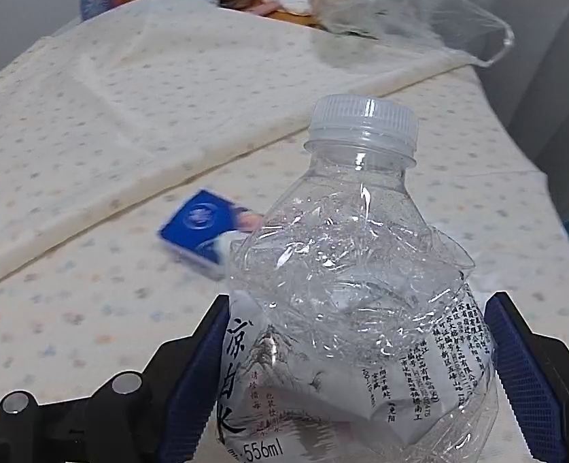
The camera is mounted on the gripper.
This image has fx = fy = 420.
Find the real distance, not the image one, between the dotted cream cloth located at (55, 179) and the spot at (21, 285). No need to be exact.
111 millimeters
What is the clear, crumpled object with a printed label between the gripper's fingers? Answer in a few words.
A crushed plastic bottle
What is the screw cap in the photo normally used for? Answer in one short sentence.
It seals the container so that the liquid inside doesn't spill.
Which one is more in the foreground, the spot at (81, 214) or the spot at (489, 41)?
the spot at (81, 214)
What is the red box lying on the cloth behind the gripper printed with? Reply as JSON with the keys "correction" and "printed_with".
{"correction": "The small box on the cloth is mainly blue, not red.", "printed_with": "a pale round emblem"}
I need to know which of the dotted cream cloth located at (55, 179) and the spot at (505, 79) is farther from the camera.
the spot at (505, 79)
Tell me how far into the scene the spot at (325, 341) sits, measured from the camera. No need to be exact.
93 millimeters
